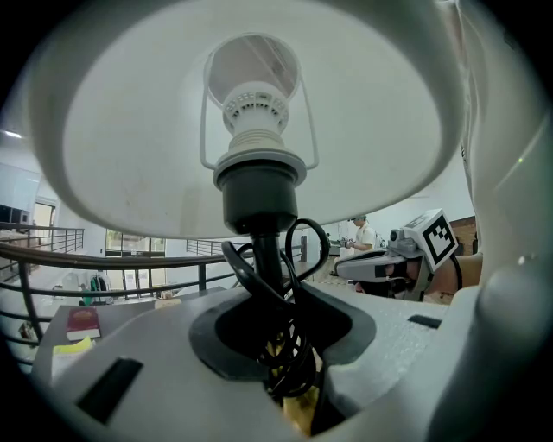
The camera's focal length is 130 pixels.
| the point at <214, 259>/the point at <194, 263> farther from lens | The point at <214, 259>. |
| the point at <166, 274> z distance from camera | 6.32 m. |
